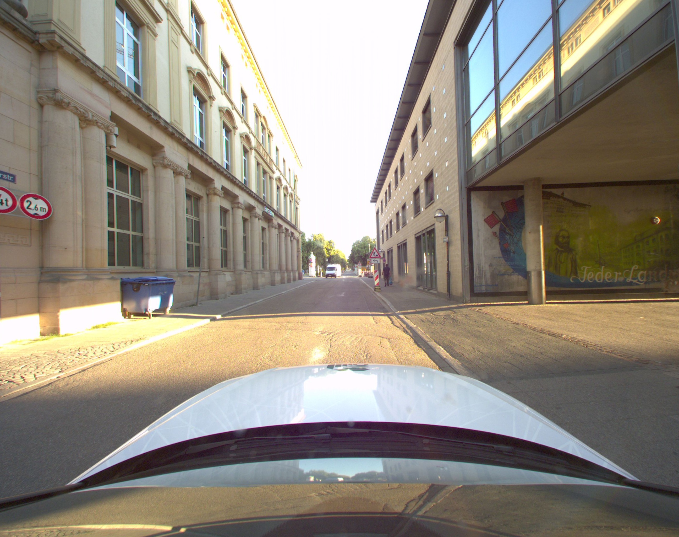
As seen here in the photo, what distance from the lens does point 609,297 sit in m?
9.19

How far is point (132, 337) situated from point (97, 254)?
9.68 ft

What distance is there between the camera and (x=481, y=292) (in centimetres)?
930

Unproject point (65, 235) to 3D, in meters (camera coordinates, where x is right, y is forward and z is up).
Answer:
(-7.08, 6.44, 0.79)

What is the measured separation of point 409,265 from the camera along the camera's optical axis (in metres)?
17.7

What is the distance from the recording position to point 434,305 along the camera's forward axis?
9.46 metres

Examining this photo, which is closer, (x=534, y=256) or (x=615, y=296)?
(x=534, y=256)

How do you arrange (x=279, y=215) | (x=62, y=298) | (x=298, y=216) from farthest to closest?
(x=298, y=216) > (x=279, y=215) > (x=62, y=298)

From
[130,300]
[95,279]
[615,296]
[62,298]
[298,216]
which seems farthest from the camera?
[298,216]

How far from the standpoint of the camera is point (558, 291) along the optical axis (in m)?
9.19

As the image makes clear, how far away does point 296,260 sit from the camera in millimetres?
34287

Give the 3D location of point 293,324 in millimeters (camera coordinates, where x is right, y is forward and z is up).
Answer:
(-1455, 7334, -1634)

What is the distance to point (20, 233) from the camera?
19.3ft

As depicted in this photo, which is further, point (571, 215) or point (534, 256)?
point (571, 215)

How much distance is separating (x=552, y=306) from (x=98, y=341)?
40.2 feet

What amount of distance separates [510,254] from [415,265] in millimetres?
6814

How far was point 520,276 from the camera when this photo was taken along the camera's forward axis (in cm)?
927

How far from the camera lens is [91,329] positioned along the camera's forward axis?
6786 millimetres

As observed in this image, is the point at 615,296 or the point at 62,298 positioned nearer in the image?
the point at 62,298

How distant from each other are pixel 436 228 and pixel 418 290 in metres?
4.63

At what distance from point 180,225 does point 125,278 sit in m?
3.27

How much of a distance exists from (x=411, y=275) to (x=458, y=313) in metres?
9.38

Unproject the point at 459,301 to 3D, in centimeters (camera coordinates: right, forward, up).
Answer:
(436, 965, -129)
